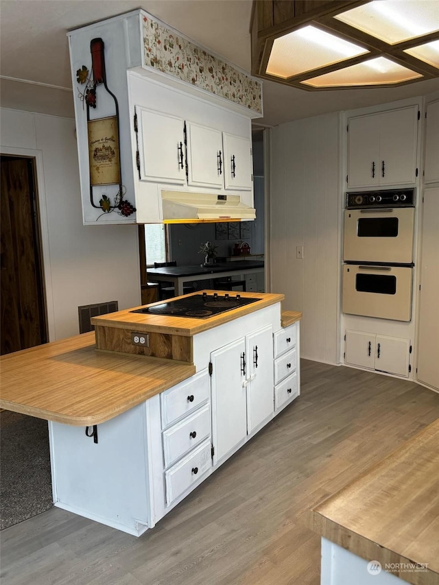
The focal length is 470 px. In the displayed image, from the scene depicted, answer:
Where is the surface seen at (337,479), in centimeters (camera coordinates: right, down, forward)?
(67, 106, 265)

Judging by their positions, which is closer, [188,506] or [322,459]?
[188,506]

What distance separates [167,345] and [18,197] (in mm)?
2615

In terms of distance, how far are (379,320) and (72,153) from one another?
326 cm

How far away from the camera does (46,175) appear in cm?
415

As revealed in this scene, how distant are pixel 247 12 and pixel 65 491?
2.56 metres

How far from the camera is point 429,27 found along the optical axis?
1677mm

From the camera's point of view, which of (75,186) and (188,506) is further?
(75,186)

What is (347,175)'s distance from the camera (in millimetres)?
4430

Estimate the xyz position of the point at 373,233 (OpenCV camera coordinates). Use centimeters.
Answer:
(141, -54, 429)

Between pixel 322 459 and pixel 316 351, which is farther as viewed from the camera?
pixel 316 351

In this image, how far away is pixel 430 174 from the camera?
3.86 meters

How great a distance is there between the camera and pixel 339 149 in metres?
4.42

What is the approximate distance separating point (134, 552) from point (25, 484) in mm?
926

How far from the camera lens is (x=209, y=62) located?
2.85 metres

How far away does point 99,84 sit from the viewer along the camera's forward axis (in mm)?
2506

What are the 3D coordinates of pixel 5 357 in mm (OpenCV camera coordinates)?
(-1196, 364, 2605)

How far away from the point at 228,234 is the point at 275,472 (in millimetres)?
7157

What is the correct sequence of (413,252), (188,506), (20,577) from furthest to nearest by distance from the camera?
(413,252) → (188,506) → (20,577)

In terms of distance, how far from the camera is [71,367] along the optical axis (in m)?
2.41

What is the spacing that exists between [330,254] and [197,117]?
7.06ft

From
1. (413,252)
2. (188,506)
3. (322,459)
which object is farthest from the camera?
(413,252)

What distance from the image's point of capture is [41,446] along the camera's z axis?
3131mm
